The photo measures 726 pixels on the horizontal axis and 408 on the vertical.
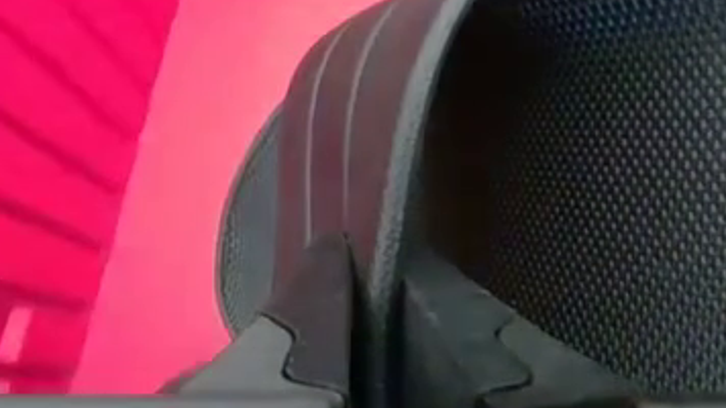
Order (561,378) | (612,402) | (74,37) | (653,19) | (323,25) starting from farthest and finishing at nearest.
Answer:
1. (323,25)
2. (74,37)
3. (653,19)
4. (561,378)
5. (612,402)

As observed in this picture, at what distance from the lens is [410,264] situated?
0.09 m

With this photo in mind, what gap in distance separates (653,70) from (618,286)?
52mm

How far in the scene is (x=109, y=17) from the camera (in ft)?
1.04

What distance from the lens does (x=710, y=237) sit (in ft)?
0.52

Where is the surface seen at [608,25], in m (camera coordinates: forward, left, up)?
(0.158, -0.058, 0.042)

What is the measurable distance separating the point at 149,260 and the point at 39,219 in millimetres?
68

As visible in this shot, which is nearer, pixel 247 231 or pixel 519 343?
pixel 519 343

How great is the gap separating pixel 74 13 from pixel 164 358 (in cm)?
17.2

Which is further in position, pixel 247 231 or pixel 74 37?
pixel 74 37

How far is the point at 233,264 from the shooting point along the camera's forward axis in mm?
187

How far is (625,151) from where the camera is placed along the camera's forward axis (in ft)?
0.54

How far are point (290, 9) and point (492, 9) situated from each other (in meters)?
0.24

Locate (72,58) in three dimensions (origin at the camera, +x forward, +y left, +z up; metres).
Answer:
(0.293, 0.137, 0.068)

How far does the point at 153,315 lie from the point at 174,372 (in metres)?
0.03

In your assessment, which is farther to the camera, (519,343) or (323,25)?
(323,25)

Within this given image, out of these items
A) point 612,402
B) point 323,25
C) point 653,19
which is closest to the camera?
point 612,402

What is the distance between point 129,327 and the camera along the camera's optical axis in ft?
1.08

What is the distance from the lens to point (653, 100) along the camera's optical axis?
15.9 cm

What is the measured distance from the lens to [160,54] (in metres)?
0.37

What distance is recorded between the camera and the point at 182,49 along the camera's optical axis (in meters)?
0.38

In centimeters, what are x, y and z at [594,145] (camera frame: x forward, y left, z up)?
(16.6, -5.6, 1.5)

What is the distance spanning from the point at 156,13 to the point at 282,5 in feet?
0.24
